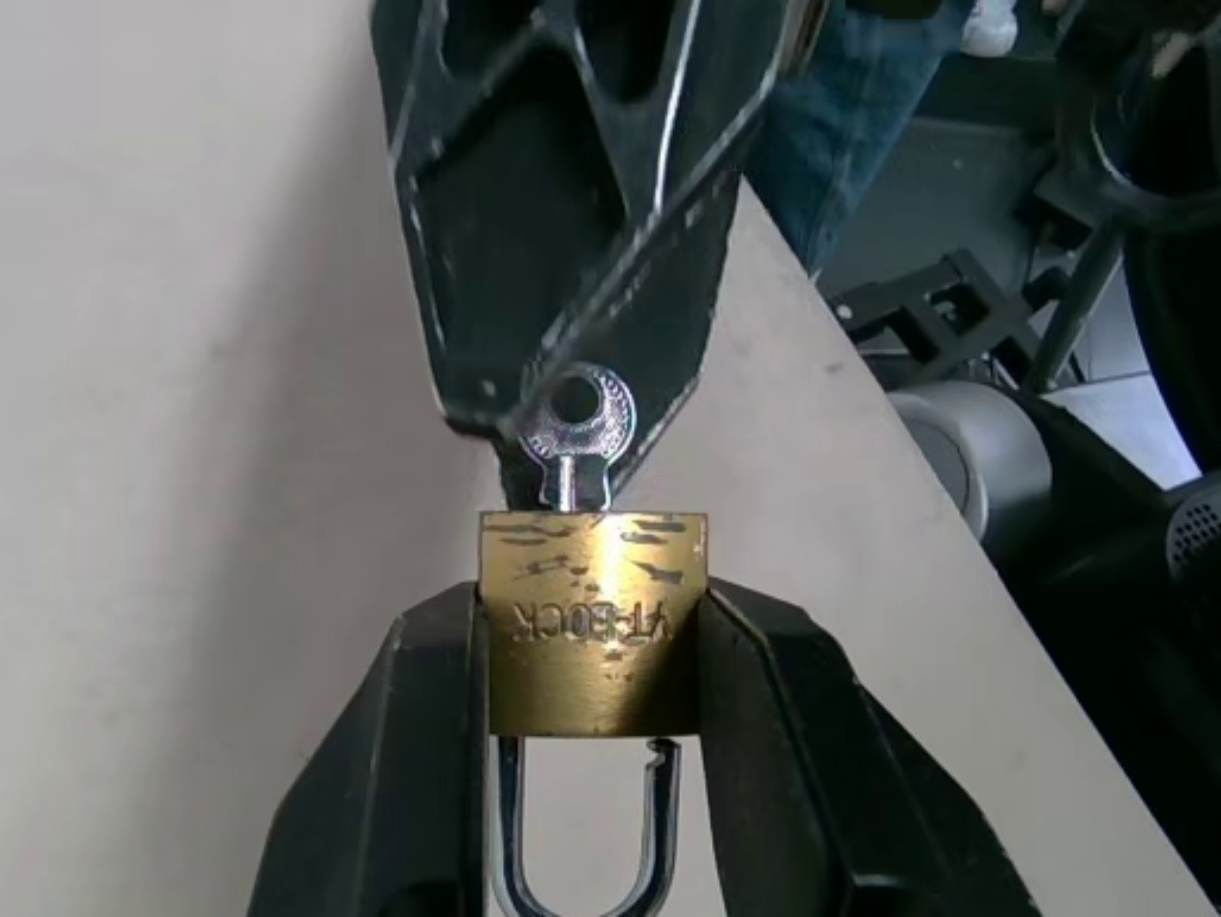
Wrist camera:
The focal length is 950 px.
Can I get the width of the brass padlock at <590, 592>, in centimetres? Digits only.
2

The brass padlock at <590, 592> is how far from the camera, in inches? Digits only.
4

